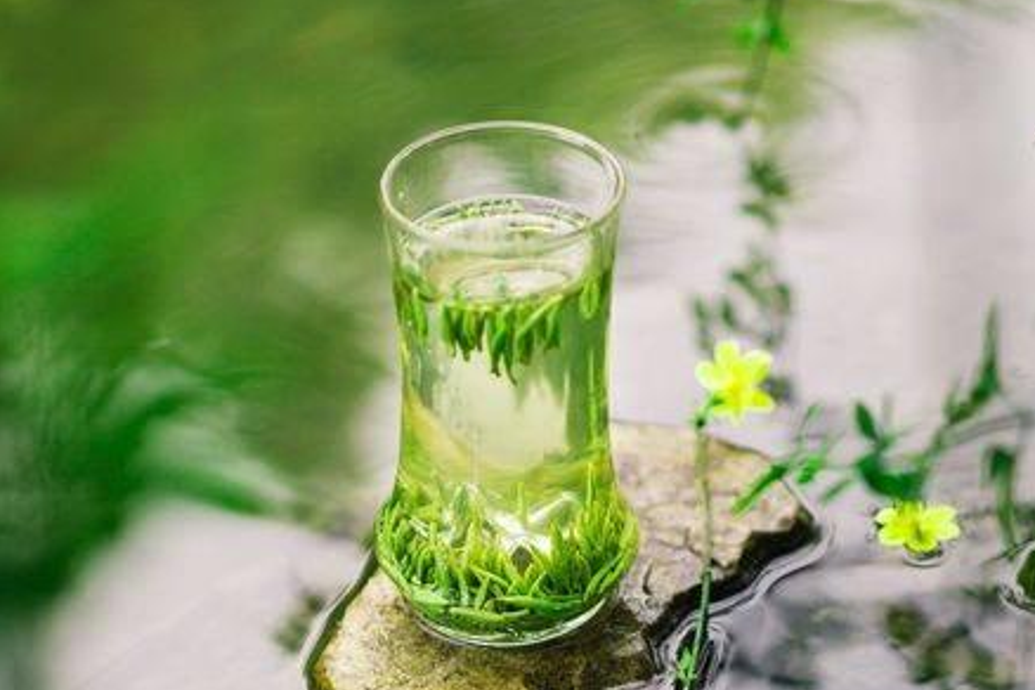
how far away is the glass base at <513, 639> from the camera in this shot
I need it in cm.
The depth is 78.7 centimeters.

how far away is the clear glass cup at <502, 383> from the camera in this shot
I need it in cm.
The depth is 76.6 centimeters.

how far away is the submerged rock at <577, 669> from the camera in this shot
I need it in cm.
The depth is 78.5 centimeters.

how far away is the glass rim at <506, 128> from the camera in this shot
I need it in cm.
The depth is 78.3 centimeters.

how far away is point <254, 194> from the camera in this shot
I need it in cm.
The depth is 98.5 centimeters.

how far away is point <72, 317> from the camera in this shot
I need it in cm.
The depth is 93.3 centimeters.

